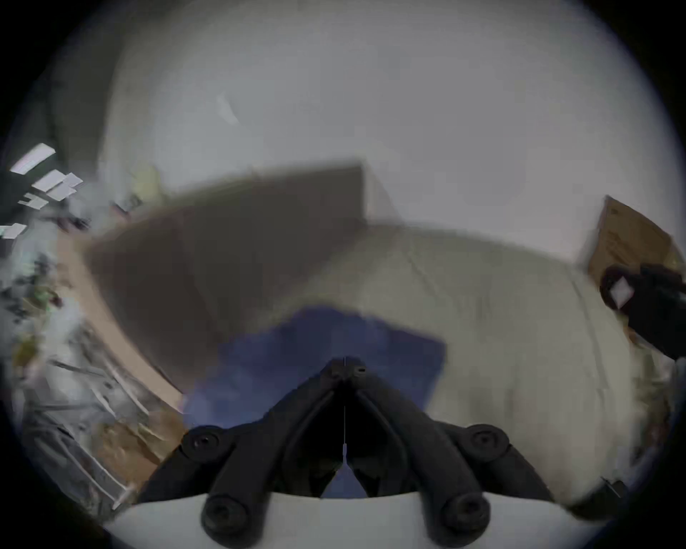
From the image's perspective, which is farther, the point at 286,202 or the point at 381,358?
the point at 286,202

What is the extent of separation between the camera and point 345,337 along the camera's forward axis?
0.442 m

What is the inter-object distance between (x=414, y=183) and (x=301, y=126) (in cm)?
77.9

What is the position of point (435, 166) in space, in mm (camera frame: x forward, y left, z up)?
(866, -463, 552)

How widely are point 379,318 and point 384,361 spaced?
0.125 m

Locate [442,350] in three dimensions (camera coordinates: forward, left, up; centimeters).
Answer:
(38.8, -21.4, -16.1)

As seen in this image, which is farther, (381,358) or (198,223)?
(381,358)

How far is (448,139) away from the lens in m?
0.761

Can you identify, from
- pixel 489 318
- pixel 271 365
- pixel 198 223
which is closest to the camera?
pixel 198 223

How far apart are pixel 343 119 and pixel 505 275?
110.3cm

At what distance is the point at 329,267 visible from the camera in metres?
0.726

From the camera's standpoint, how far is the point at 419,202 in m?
1.003

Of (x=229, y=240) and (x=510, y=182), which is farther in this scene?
(x=510, y=182)

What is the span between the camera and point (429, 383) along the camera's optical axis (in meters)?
0.327

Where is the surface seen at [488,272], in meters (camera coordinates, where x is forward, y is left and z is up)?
(0.622, -0.533, 0.010)

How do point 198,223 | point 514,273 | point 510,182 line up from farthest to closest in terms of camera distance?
point 510,182
point 514,273
point 198,223

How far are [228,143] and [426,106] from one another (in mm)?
1548

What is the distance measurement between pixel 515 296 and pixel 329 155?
3.796ft

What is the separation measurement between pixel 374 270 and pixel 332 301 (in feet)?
0.676

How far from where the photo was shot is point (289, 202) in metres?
0.540

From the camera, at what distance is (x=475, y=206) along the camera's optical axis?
86.9cm

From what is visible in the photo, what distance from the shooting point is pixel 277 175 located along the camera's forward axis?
482mm

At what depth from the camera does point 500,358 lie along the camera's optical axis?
1.109 ft
